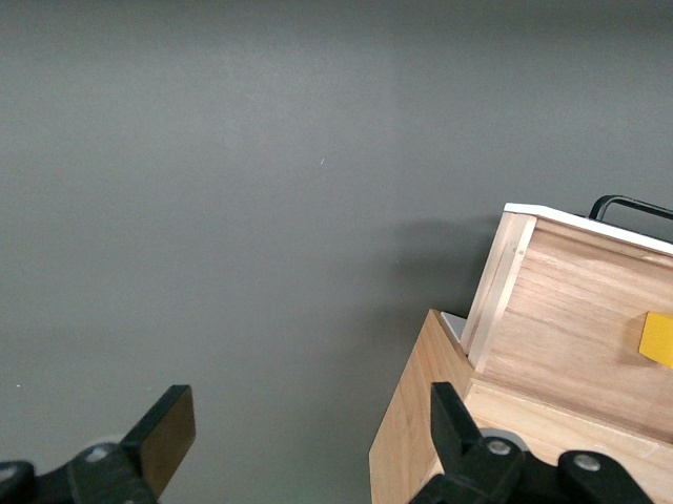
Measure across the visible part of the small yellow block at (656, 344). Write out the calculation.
Actual span ≈ 5.3 cm
Opposite edges: (656, 313), (656, 361)
Apparent span = 361 − 313 = 48 px
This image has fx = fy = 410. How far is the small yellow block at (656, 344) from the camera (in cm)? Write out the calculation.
Distance = focal length × actual span ÷ apparent span = 410 × 5.3 ÷ 48 = 45.3 cm
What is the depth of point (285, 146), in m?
0.54
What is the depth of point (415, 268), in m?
0.57
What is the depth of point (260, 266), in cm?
57.6
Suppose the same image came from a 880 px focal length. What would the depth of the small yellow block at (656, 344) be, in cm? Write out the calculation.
Distance = focal length × actual span ÷ apparent span = 880 × 5.3 ÷ 48 = 97.2 cm
